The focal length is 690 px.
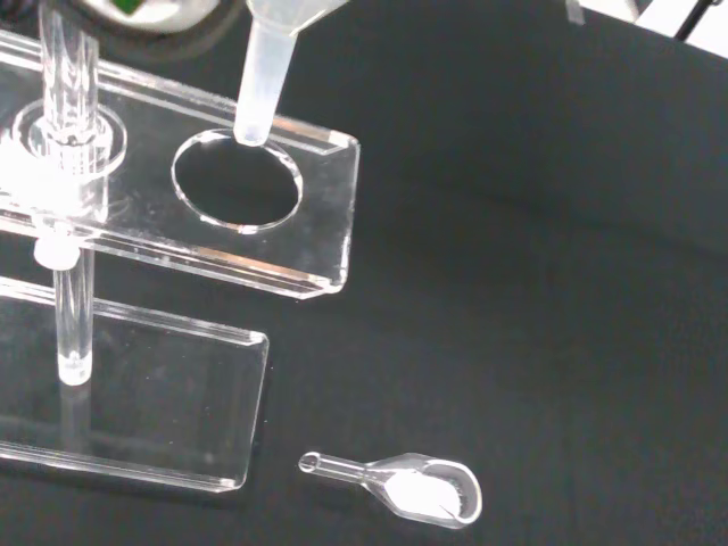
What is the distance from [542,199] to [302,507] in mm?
334

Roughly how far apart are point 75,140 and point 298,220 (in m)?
0.077

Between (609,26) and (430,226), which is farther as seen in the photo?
(609,26)

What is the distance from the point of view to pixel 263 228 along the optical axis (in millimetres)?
239

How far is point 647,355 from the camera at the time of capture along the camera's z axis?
524mm

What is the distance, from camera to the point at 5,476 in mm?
340

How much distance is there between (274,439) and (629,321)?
0.297 m

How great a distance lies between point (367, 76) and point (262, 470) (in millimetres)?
358

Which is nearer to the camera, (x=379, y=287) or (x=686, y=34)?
(x=379, y=287)

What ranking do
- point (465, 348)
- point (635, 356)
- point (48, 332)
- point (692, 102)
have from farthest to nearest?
1. point (692, 102)
2. point (635, 356)
3. point (465, 348)
4. point (48, 332)

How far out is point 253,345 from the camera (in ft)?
1.382

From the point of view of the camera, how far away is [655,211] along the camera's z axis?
0.626m

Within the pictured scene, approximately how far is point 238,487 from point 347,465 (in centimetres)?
6.2

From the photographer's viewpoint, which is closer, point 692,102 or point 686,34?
point 692,102

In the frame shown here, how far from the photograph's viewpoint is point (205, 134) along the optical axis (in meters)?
0.251

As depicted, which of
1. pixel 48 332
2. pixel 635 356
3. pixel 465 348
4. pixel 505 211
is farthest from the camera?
pixel 505 211

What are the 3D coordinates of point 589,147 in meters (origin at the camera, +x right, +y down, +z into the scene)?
(0.206, -0.118, 0.647)

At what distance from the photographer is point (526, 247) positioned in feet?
1.792

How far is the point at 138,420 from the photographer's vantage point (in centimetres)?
37.4

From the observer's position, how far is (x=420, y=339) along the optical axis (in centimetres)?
46.5

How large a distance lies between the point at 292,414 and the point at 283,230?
0.631 ft

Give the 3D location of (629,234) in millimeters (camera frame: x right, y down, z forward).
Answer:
(224, -34, 596)

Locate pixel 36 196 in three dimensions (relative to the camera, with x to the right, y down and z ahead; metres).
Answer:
(-0.103, -0.024, 0.219)
